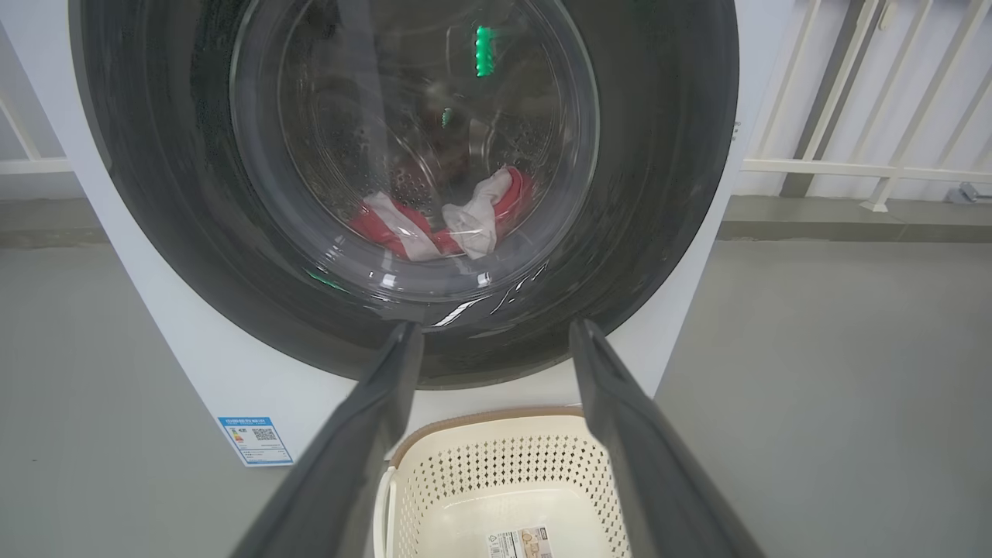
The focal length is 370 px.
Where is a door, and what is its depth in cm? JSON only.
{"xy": [658, 194], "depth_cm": 30.6}
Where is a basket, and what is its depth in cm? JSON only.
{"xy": [496, 480], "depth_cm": 52.5}
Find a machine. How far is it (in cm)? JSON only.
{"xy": [232, 371], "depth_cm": 44.0}
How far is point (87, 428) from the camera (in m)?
0.607
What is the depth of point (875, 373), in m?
0.728
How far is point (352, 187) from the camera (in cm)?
44.6
